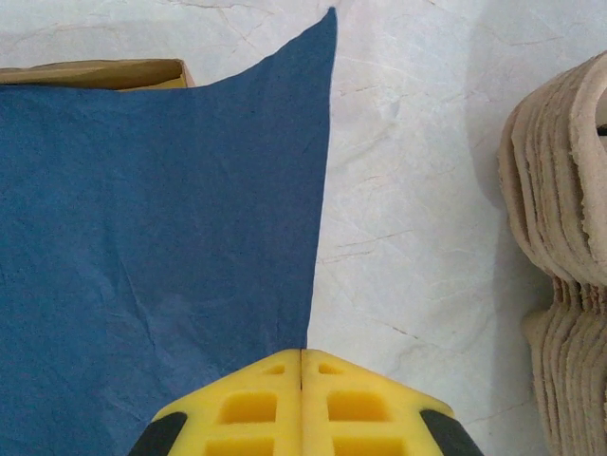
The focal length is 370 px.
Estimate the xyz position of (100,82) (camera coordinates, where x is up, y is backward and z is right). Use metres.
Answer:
(0.073, -0.185, -0.099)

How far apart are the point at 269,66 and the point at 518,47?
15.9 cm

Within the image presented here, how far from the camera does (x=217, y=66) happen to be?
21.8 cm

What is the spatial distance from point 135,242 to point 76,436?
0.371 feet

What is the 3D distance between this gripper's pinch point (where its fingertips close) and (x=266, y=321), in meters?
0.127

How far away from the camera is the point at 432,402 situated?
0.065m

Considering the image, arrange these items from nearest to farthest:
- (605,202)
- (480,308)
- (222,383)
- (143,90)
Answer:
1. (222,383)
2. (605,202)
3. (143,90)
4. (480,308)

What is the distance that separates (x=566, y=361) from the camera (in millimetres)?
172

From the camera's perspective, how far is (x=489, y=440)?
23.3 centimetres

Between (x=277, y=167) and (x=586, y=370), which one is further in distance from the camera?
(x=277, y=167)

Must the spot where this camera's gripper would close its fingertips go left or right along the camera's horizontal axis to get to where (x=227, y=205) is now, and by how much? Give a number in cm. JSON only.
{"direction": "left", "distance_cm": 4.2}

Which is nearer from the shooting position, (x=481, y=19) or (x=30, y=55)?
(x=30, y=55)

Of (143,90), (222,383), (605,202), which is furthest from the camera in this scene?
(143,90)

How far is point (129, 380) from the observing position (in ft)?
0.690

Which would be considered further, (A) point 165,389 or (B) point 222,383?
(A) point 165,389

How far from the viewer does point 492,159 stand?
233 millimetres

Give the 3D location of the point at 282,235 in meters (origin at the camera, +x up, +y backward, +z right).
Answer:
(-0.004, -0.222, -0.009)

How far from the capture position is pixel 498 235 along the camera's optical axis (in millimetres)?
234

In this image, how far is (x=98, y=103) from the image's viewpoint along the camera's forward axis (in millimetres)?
202

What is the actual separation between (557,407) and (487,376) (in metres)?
0.054

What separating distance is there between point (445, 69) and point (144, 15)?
7.24 inches

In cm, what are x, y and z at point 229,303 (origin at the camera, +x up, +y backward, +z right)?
(-4.3, -21.6, -4.0)

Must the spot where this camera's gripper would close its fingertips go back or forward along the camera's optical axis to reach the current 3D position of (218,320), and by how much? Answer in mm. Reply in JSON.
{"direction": "forward", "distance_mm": 123}

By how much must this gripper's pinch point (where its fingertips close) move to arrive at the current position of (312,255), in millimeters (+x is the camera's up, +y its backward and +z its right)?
(20, -132, 8)

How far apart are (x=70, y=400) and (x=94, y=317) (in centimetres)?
4.8

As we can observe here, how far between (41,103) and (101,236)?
7.8 centimetres

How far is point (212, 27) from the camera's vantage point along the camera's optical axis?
218 mm
